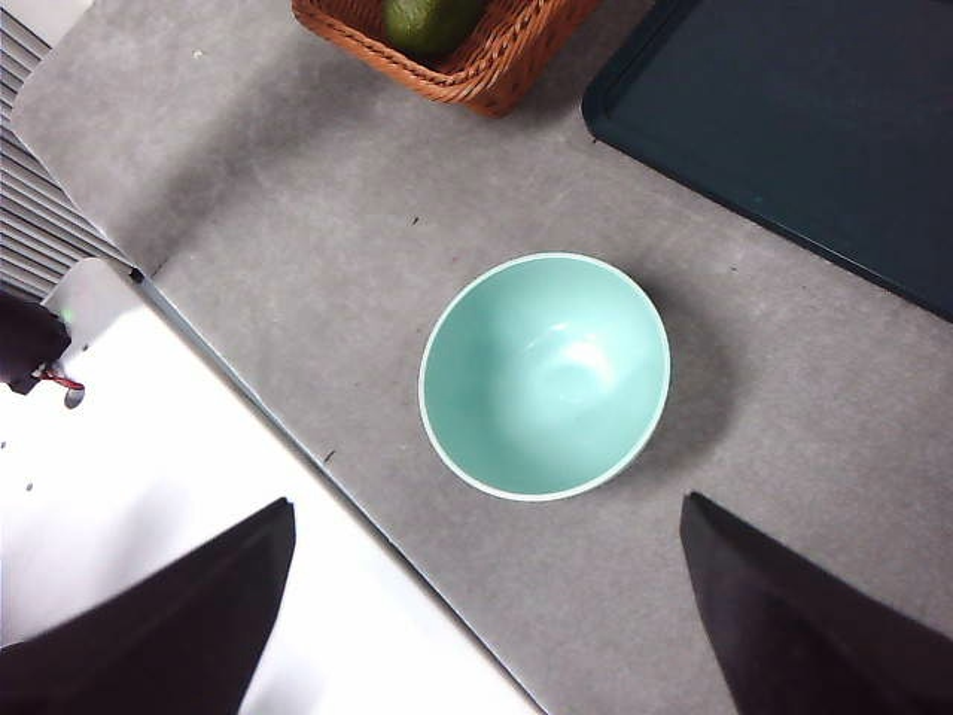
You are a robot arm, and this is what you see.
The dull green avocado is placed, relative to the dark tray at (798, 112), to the left in this shot.
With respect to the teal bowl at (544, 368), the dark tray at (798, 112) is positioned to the right in the frame.
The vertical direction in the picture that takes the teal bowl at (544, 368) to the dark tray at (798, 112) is up.
